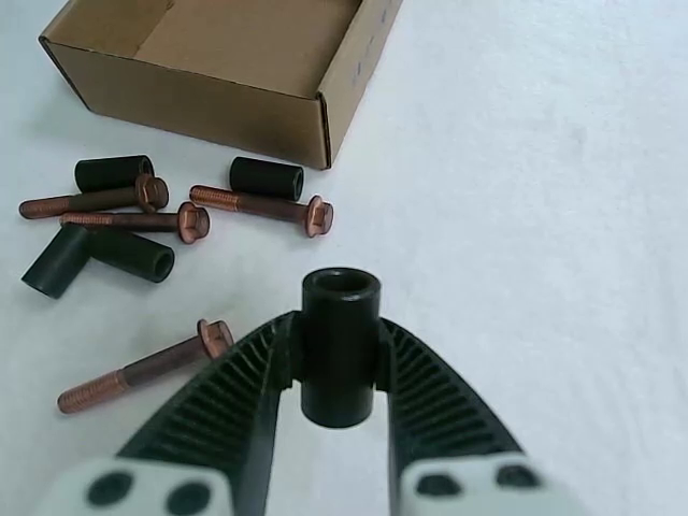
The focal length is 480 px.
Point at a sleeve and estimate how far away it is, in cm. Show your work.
Pixel: (341, 294)
Edges: (338, 428), (343, 268)
Size in the image = √((343 - 338)² + (428 - 268)²) = 160 px
Real size ≈ 4.6 cm
Distance = focal length · real size / size in the image = 480 · 4.6 / 160 = 13.8 cm
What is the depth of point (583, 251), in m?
0.232
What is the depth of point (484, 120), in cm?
27.1
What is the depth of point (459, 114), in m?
0.273
